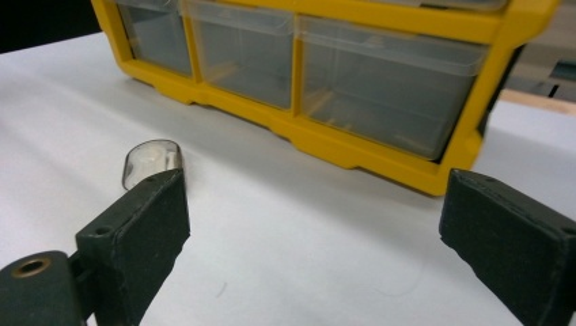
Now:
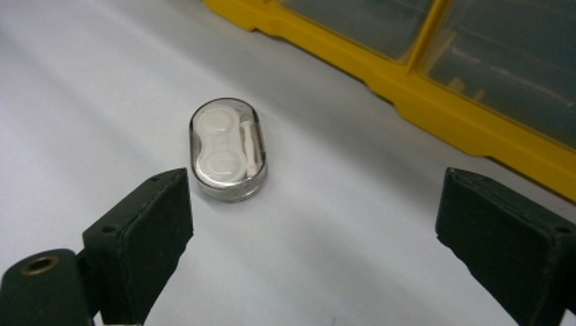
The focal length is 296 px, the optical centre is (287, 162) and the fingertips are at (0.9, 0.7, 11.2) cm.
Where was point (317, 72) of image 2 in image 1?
[236, 126]
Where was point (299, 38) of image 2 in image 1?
[221, 103]
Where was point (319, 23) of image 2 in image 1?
[235, 92]
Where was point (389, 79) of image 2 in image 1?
[282, 121]
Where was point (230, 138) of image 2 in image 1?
[157, 164]
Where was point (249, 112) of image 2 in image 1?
[174, 147]
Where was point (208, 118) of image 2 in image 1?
[141, 152]
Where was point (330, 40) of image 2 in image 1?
[242, 101]
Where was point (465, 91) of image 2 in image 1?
[337, 124]
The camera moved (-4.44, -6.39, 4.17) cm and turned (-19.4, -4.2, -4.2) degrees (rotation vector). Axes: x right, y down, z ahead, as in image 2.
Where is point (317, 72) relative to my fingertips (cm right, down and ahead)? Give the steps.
Match in image 1: (236, 126)
Lens distortion: small
With the camera's turn undone = (236, 126) rotated by (19.4, 4.2, 4.2) degrees = (261, 13)
Disparity in y = 13 - 72 = -59 px
Pixels from centre = 13 - 162 = -149 px
Depth = (focal length * move down - pixels from centre * move ahead) / disparity = (296 * (-6.39) - (-149) * 4.17) / (-59) = (-1891.44 - (-621.33)) / (-59) = -1270.11 / (-59) = 21.5 cm
Right of the camera = (x - centre x) * depth / focal length = (317 - 287) * 21.5 / 296 = 2.2 cm
Down from the camera = (y - centre y) * depth / focal length = (72 - 162) * 21.5 / 296 = -6.5 cm
Offset = (right, down, depth) - fingertips = (2.2, -6.5, 21.5) - (0.9, 0.7, 11.2) = (1.3, -7.2, 10.3) cm
Between the fingers? no
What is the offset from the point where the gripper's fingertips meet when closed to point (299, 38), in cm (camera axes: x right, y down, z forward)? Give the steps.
Match in image 1: (221, 103)
Lens distortion: small
With the camera's turn undone = (221, 103) rotated by (19.4, 4.2, 4.2) degrees = (245, -17)
Disparity in y = -17 - 38 = -55 px
Pixels from centre = -17 - 162 = -179 px
Depth = (focal length * move down - pixels from centre * move ahead) / disparity = (296 * (-6.39) - (-179) * 4.17) / (-55) = (-1891.44 - (-746.43)) / (-55) = -1145.01 / (-55) = 20.8 cm
Right of the camera = (x - centre x) * depth / focal length = (299 - 287) * 20.8 / 296 = 0.8 cm
Down from the camera = (y - centre y) * depth / focal length = (38 - 162) * 20.8 / 296 = -8.7 cm
Offset = (right, down, depth) - fingertips = (0.8, -8.7, 20.8) - (0.9, 0.7, 11.2) = (-0.1, -9.4, 9.6) cm
Between the fingers? no
